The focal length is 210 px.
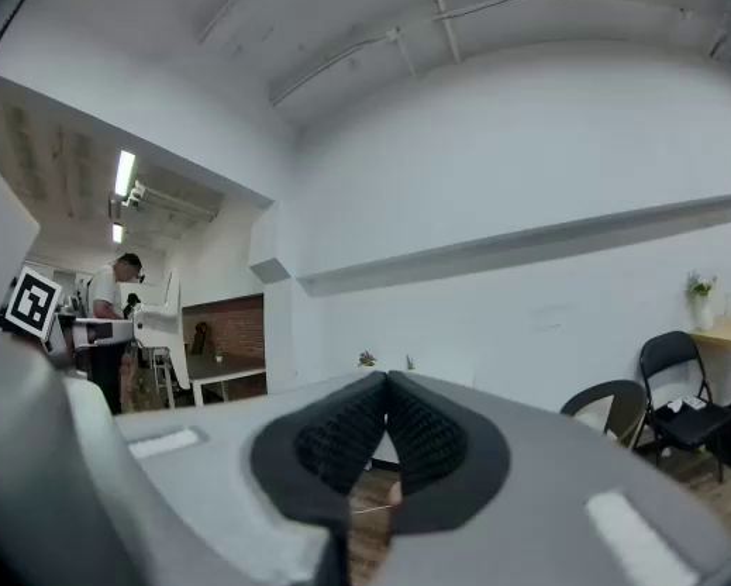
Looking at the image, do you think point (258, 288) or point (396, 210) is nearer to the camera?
point (396, 210)

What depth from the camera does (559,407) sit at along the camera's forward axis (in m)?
0.860

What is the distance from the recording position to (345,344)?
1.622 metres

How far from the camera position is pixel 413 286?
137.0 centimetres

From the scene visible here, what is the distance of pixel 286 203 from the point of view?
5.717 ft

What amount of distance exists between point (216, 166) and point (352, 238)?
1.158 m

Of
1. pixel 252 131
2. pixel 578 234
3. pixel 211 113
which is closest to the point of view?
pixel 578 234

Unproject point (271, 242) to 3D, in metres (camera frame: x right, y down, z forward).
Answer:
(-0.785, -0.397, 1.666)

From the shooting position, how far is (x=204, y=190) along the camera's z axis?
289.8cm

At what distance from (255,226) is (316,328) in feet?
3.629

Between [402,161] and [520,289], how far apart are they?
113.7 cm

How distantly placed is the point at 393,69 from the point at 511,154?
137.8cm

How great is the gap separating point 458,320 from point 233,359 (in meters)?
2.382

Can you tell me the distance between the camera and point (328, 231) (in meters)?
1.571

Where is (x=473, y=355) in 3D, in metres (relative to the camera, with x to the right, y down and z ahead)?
(0.626, 0.382, 1.144)

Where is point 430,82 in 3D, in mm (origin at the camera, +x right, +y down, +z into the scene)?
(498, -1719, 1196)

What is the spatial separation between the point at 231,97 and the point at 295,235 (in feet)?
4.509

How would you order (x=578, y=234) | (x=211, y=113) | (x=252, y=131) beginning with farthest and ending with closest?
(x=252, y=131) → (x=211, y=113) → (x=578, y=234)

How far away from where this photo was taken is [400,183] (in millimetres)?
1278

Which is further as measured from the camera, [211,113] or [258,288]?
[258,288]

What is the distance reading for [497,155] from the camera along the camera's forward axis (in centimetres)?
95.1

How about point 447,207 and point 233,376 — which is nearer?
point 447,207

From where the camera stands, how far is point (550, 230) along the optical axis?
35.00 inches
